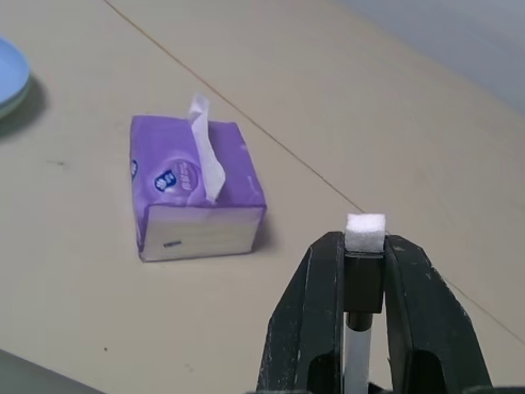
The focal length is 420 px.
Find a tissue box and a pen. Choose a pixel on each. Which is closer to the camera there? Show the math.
Tissue box: pixel (196, 193), depth ≈ 32.1 cm
Pen: pixel (363, 279), depth ≈ 12.0 cm
Depths: 12.0 < 32.1
Closer to the camera: pen
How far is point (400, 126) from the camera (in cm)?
69.4
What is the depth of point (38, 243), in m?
0.319
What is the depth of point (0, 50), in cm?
44.2
